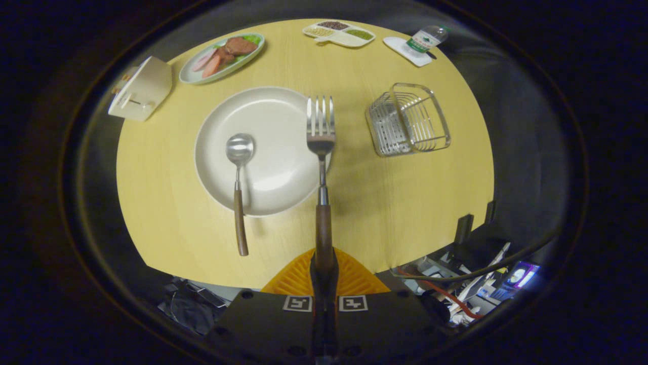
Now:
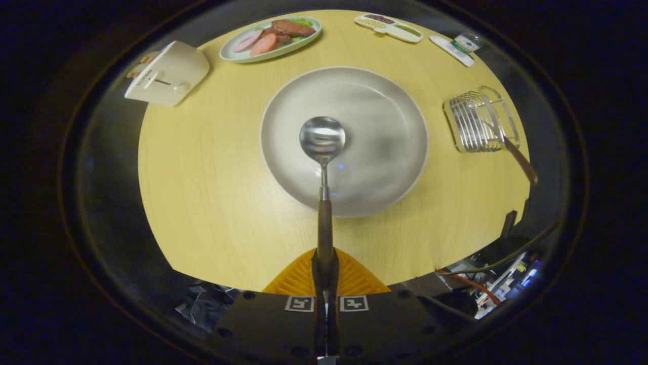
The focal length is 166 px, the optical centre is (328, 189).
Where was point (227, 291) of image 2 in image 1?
[198, 291]
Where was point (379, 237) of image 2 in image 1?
[293, 235]
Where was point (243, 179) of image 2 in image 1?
[190, 185]
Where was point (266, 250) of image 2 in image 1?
[208, 243]
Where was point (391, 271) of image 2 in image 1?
hidden
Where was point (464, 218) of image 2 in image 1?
[389, 222]
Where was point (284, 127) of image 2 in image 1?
[215, 143]
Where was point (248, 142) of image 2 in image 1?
[193, 154]
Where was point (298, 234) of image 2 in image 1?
[229, 230]
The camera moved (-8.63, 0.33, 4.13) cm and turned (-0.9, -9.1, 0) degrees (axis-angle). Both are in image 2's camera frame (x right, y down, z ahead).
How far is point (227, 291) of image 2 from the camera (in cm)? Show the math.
In image 1: (198, 291)
Lens distortion: too large to triangulate
Estimated depth ~ 68.5 cm
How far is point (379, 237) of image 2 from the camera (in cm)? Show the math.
In image 1: (293, 235)
Lens distortion: too large to triangulate
Estimated depth ~ 21.5 cm
